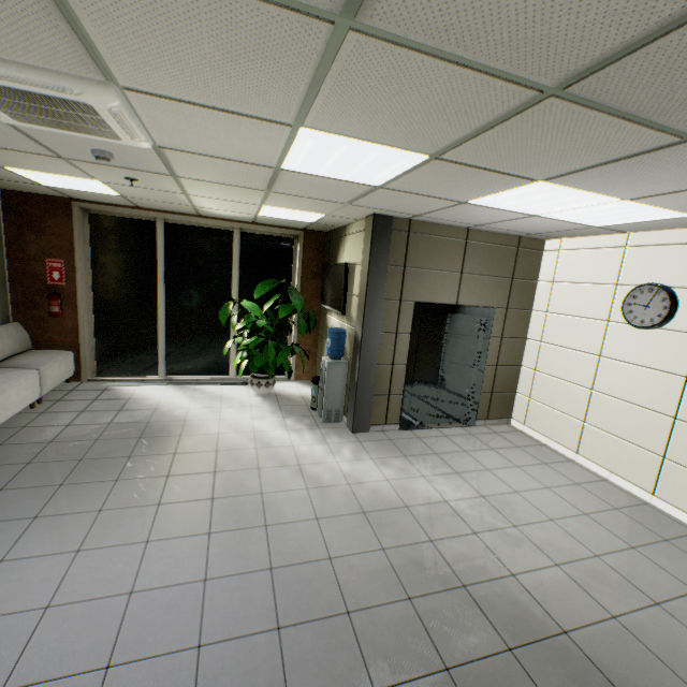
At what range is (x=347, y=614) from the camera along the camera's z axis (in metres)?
2.48

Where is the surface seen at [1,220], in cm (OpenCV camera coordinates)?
(-563, -202, 565)

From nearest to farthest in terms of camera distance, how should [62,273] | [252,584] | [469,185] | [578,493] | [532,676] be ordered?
[532,676] → [252,584] → [469,185] → [578,493] → [62,273]

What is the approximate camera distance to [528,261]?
575 cm

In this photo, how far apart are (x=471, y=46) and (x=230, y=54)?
3.33ft

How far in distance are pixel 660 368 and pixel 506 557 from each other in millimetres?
3064

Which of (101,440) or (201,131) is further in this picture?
(101,440)

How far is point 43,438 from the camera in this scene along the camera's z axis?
14.5 ft

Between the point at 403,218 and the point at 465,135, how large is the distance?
9.49 feet

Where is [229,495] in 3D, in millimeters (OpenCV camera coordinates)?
(-1217, 1618, 3658)

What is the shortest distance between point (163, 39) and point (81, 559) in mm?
3519

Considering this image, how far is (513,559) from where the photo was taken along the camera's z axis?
3133 mm

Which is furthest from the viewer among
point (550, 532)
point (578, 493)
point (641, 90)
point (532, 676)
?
point (578, 493)

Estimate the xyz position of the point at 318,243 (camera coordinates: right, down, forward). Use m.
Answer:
(-0.54, -2.14, 7.31)

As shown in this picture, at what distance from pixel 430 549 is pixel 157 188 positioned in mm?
5225

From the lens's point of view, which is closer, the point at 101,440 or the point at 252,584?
the point at 252,584

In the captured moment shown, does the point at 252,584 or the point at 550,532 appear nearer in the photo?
the point at 252,584

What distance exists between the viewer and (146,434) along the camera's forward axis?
4.78 metres

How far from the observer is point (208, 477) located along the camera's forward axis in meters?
3.94

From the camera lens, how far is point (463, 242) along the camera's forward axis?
209 inches

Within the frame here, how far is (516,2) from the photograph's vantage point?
1101mm

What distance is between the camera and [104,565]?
2.70 metres

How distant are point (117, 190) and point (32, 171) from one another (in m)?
0.91
